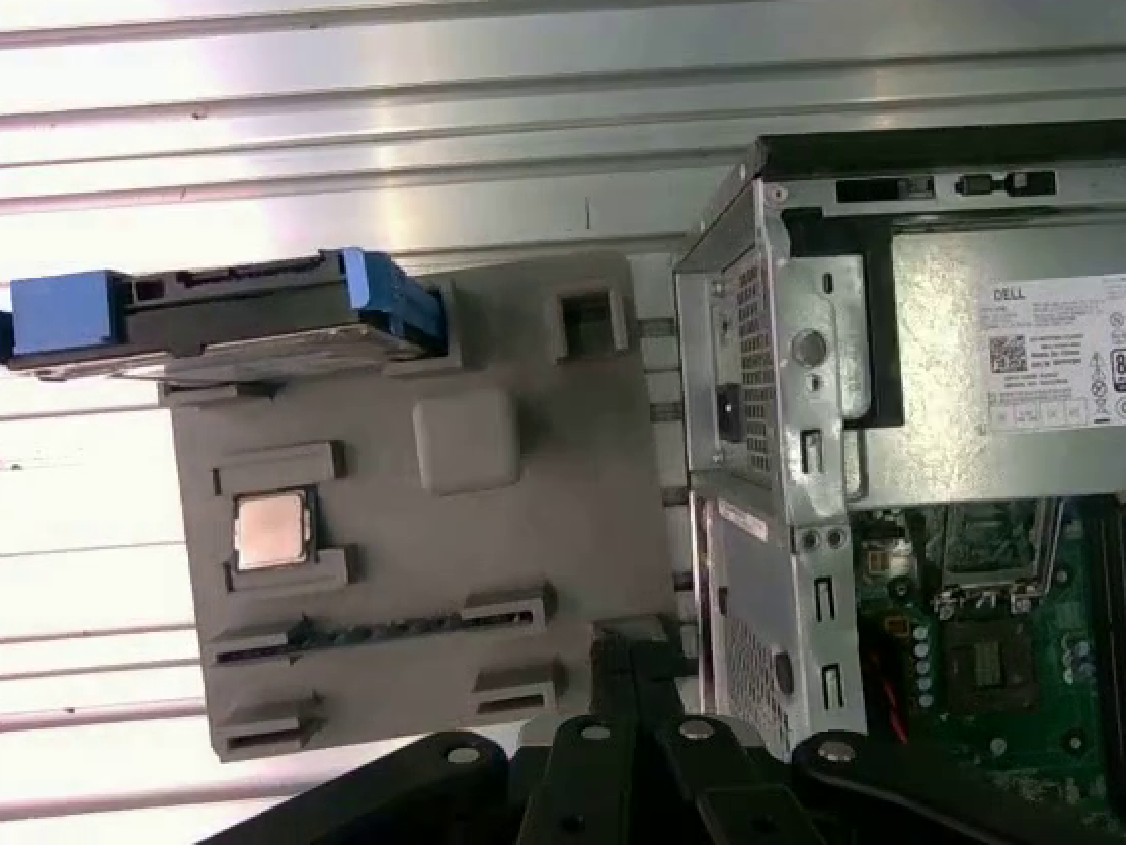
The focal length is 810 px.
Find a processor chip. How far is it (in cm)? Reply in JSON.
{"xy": [272, 529], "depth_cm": 35.5}
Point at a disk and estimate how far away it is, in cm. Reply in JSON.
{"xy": [203, 317], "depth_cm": 22.2}
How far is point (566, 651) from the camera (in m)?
0.365
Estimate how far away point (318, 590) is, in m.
0.355
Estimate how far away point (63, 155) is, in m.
0.379
